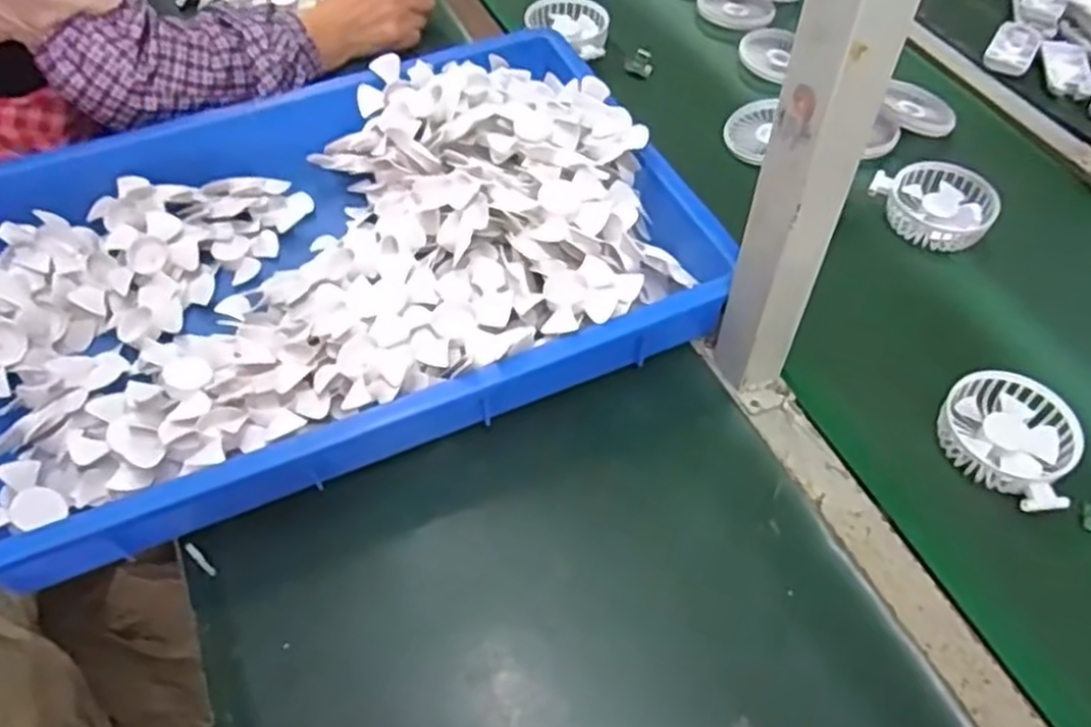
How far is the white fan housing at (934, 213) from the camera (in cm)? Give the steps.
Endpoints: (868, 194), (998, 194)
Real size ≈ 11.7 cm
Size in pixels = 998 − 868 = 130 px
Focal length ≈ 780 px
Distance from the camera = focal length × real size / size in pixels = 780 × 11.7 / 130 = 70.2 cm
